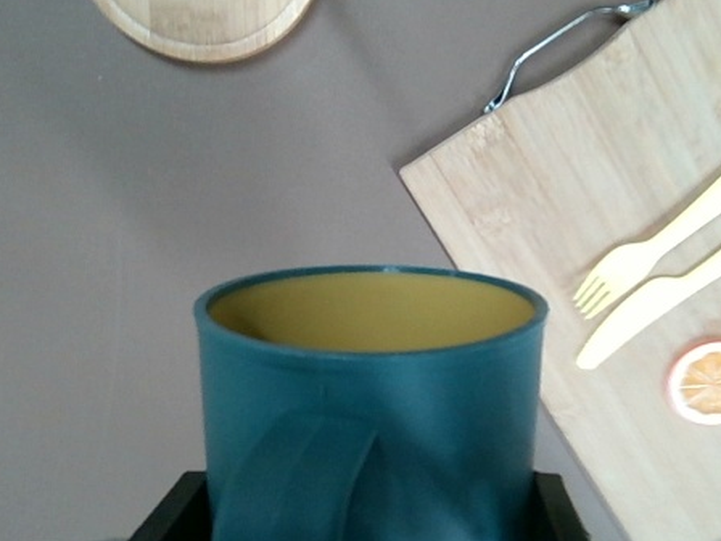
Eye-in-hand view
spatial distance pixel x=73, y=309 to pixel x=388, y=313 (centimeters): 28.2
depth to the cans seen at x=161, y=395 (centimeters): no cans in this image
the cup seen at x=369, y=453 depth estimate (centimeters): 10.6
